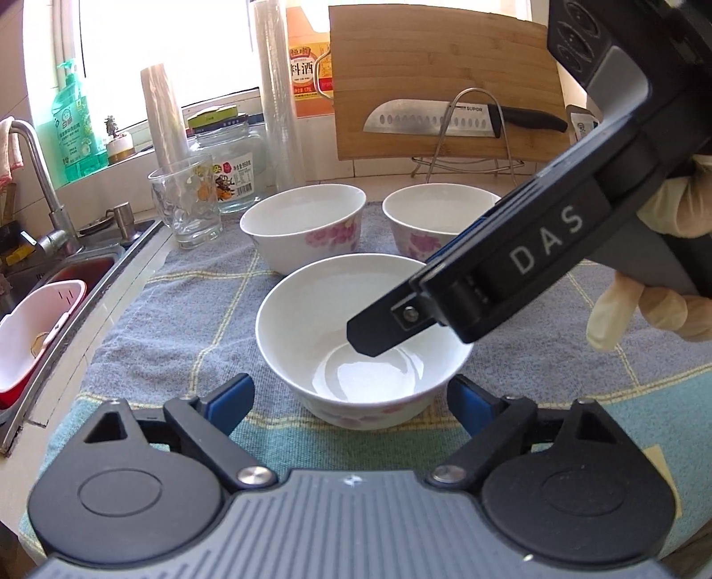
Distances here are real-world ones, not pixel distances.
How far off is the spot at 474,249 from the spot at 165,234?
452 mm
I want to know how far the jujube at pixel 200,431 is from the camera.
not visible
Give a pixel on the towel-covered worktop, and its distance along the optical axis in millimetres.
187,312, 259 mm
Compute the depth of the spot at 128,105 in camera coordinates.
520 mm
